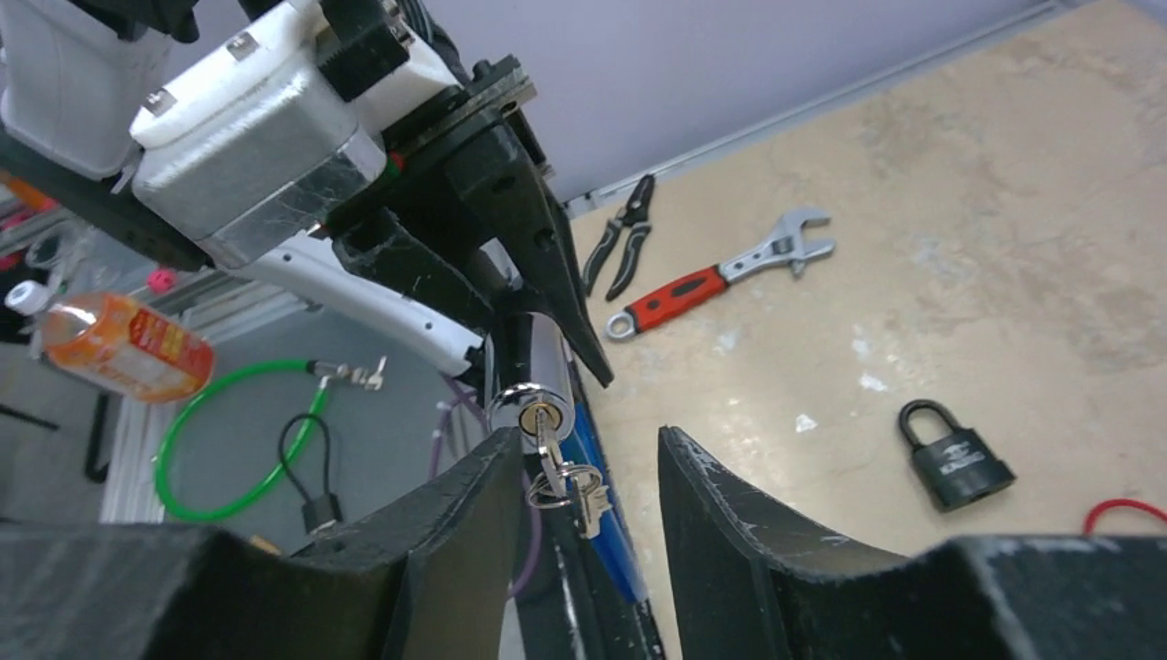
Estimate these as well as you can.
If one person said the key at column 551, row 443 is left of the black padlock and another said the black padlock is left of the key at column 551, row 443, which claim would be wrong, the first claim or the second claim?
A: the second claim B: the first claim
A
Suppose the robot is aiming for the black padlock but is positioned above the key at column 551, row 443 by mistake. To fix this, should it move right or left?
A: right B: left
A
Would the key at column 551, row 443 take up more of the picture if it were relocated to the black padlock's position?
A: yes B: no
B
